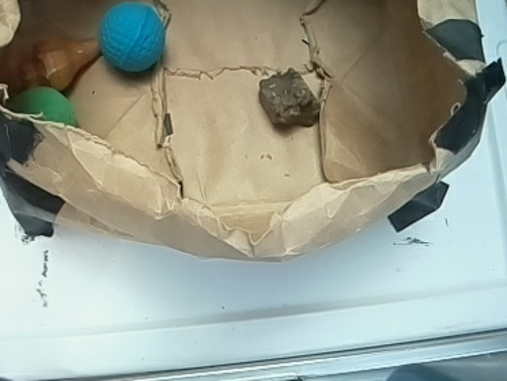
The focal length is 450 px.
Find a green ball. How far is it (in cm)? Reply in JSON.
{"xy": [45, 102], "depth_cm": 25.9}
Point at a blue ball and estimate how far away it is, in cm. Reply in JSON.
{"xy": [132, 30], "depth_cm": 25.7}
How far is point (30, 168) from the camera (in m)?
0.18
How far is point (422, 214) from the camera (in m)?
0.27
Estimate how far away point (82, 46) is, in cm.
28.2
